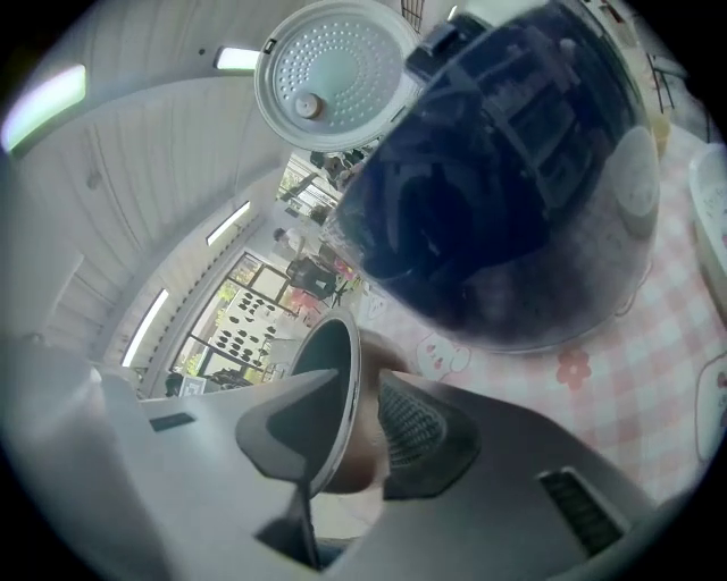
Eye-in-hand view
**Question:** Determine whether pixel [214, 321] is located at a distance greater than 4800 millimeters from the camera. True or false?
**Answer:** false

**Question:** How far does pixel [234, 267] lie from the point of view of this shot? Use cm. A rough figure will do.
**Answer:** 377 centimeters

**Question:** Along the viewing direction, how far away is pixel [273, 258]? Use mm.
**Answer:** 4124 millimeters

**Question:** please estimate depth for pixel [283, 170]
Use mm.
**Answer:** 3369 millimeters

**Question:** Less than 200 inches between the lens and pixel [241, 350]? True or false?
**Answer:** true

